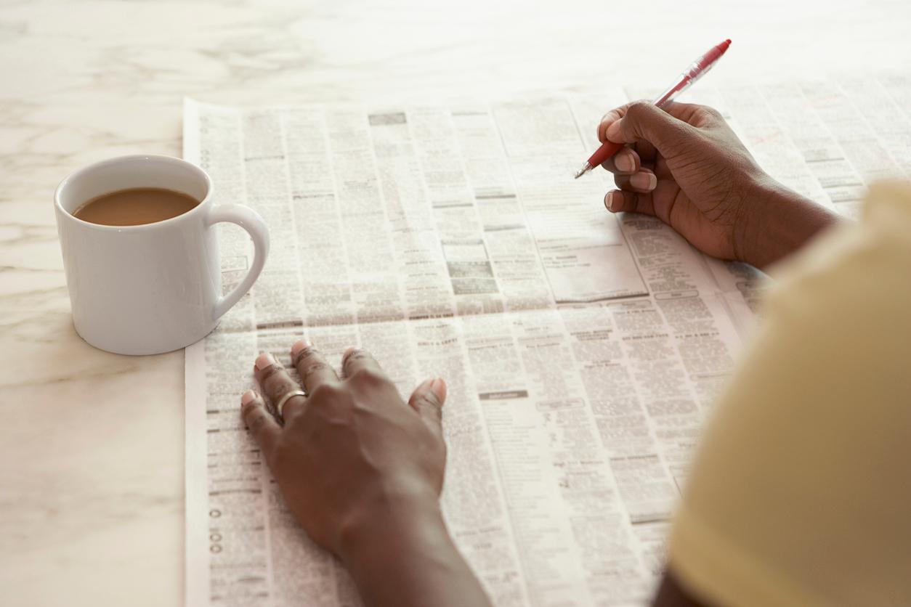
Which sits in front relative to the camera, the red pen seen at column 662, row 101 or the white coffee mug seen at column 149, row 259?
The white coffee mug
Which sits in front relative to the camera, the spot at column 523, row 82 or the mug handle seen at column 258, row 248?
The mug handle seen at column 258, row 248
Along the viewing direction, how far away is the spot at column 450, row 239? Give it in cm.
About 86.9 centimeters
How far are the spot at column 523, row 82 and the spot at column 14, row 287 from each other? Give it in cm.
About 40.4 centimeters
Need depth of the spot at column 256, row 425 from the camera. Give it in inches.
About 28.7 inches
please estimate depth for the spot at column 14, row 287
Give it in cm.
About 81.9 centimeters
